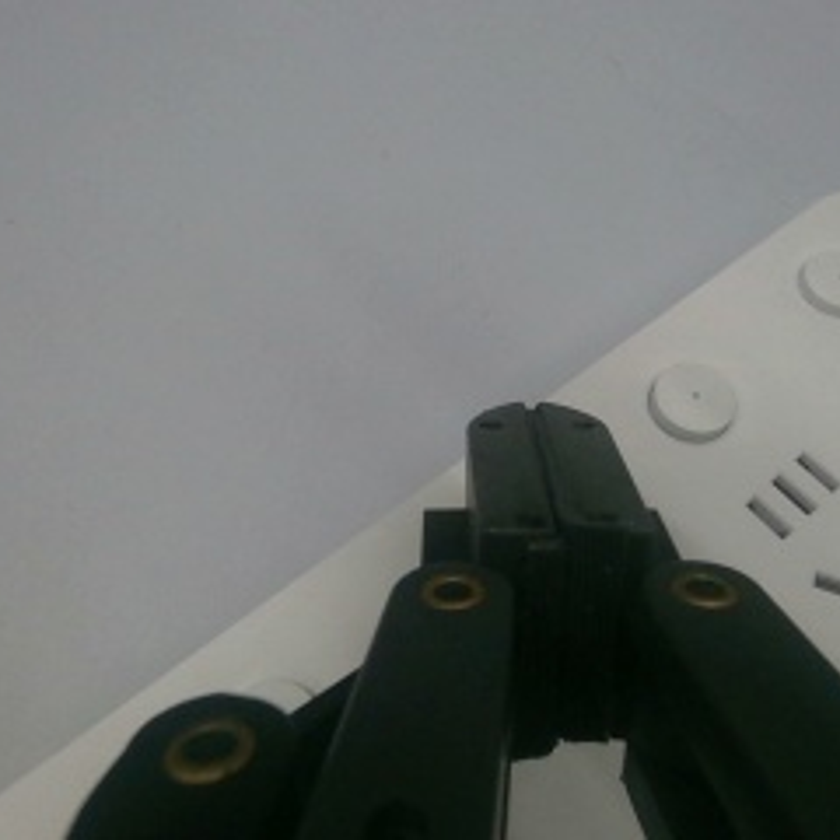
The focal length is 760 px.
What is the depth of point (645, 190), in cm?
19.8
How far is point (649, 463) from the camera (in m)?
0.12
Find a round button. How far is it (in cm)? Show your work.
Pixel: (694, 404)
Edge pixels: (649, 404), (736, 404)
Apparent size = 736 - 649 = 87 px
Physical size: about 1.5 cm
Distance from the camera = focal length * physical size / apparent size = 760 * 1.5 / 87 = 13.1 cm
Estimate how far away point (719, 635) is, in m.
0.06
